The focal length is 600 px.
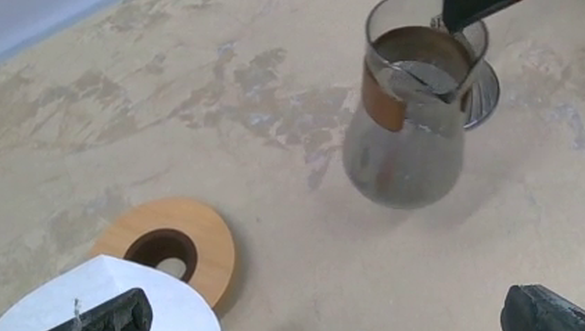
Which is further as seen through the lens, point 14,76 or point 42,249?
point 14,76

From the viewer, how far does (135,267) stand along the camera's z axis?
268mm

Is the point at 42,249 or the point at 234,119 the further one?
the point at 234,119

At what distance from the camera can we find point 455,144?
0.387 m

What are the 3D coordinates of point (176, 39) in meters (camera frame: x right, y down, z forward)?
(-0.118, -0.131, 0.654)

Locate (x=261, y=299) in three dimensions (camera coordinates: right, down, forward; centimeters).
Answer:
(-2.4, 10.8, 48.2)

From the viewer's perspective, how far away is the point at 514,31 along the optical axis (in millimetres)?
592

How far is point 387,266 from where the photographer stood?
0.478m

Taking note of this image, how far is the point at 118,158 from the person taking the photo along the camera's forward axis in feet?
1.907

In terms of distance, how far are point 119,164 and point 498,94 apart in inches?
14.18

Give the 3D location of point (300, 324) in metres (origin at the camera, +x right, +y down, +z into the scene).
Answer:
(0.007, 0.125, 0.465)

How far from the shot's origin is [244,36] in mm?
642

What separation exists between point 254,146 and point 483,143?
0.689ft

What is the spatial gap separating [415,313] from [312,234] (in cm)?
11.0

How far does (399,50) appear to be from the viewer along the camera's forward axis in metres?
0.374

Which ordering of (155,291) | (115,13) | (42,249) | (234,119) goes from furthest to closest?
(115,13)
(234,119)
(42,249)
(155,291)

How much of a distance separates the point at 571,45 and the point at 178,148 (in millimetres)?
398

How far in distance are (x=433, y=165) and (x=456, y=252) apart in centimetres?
11.6

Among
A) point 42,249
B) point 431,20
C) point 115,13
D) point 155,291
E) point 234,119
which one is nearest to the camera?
point 155,291

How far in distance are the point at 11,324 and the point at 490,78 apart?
0.455 meters

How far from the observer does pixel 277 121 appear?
1.888 feet

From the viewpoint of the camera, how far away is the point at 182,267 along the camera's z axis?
19.79 inches

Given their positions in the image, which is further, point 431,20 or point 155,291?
point 431,20
